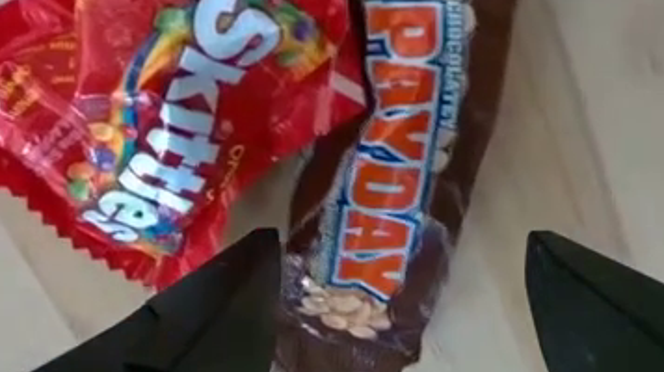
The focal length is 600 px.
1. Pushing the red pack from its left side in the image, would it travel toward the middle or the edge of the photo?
The middle.
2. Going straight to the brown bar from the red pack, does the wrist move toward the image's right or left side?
Right.
